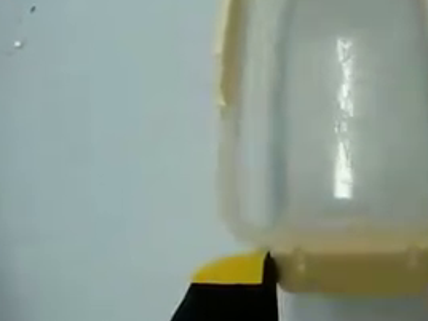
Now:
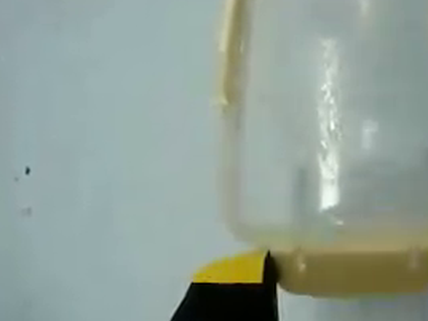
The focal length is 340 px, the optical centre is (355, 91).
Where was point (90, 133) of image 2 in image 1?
out of view
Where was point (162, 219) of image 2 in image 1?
[157, 0]
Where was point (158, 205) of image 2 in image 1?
out of view
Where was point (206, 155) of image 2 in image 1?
out of view
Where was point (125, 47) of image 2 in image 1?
out of view
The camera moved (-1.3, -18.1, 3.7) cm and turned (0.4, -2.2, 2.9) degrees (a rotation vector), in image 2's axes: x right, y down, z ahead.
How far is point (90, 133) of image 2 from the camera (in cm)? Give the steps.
In image 1: out of view, so can't triangulate
Depth by eye ≈ 27.5 cm
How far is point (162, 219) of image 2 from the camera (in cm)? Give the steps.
In image 1: (157, 0)
Lens distortion: too large to triangulate
Depth by eye ≈ 23.8 cm
